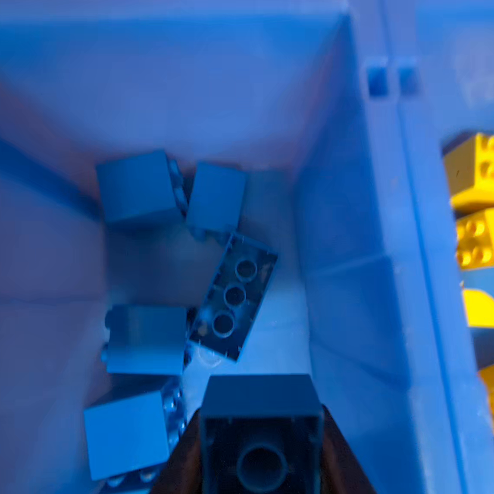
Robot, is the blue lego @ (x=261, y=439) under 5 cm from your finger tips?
Yes
